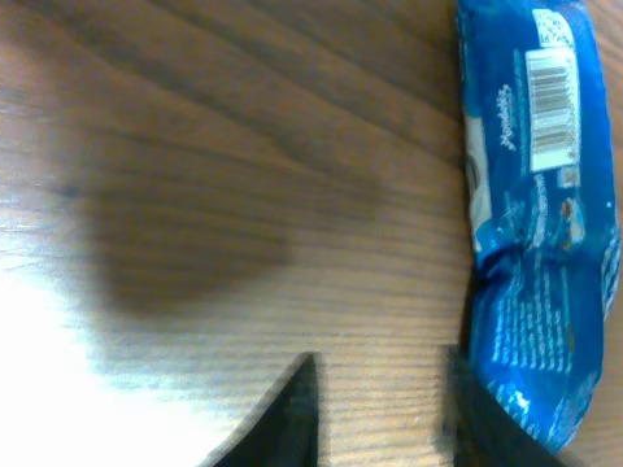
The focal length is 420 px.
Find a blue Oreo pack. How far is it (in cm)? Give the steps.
Pixel: (540, 166)
Edges: (473, 226), (617, 221)
Span in pixels = √((617 - 473)² + (226 - 221)²) = 144 px
True span ≈ 4.8 cm
Distance from the camera = focal length · true span / span in pixels = 420 · 4.8 / 144 = 14.0 cm
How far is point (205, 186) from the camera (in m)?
0.111
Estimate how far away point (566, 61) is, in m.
0.126
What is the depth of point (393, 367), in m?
0.147
